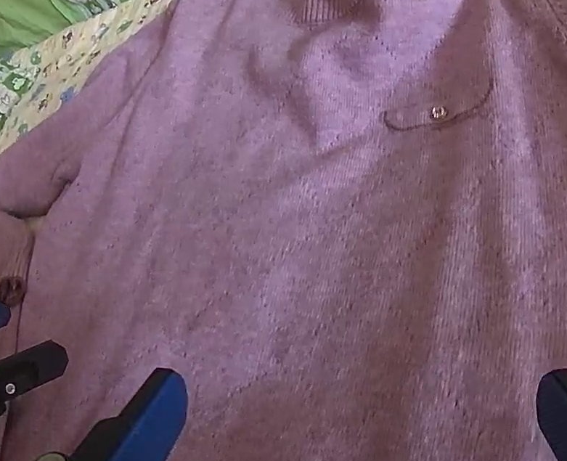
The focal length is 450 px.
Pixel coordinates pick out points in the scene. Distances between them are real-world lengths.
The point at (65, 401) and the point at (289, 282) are 7 inches apart.
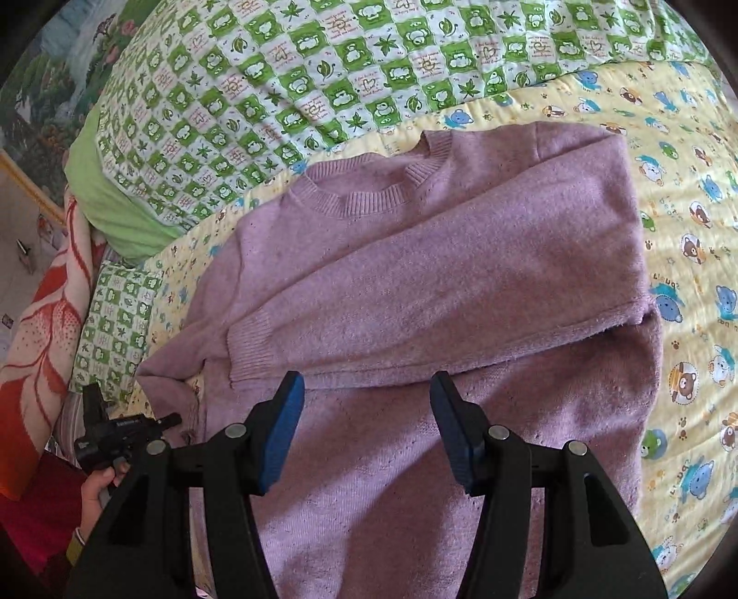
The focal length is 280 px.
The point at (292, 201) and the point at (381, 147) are 5 inches apart.
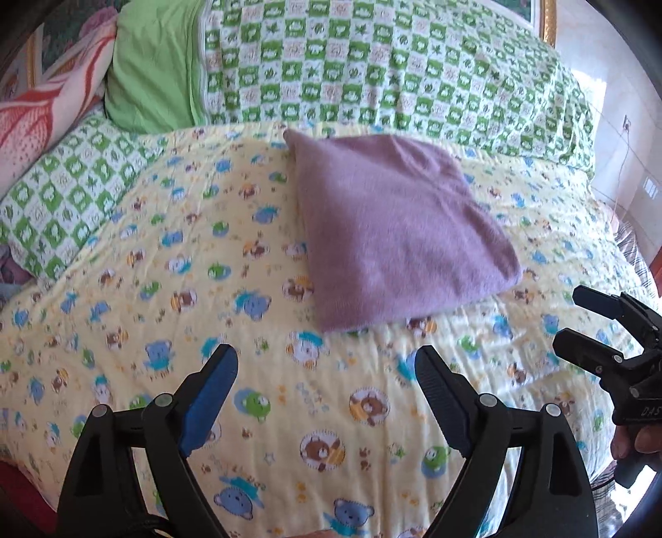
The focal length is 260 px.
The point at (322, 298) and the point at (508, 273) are 8 inches apart.
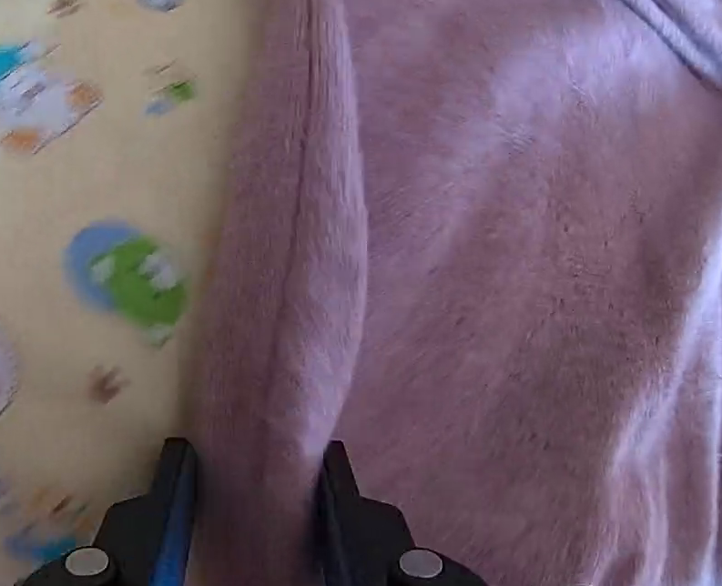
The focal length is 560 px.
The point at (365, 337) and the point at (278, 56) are 3 inches apart.
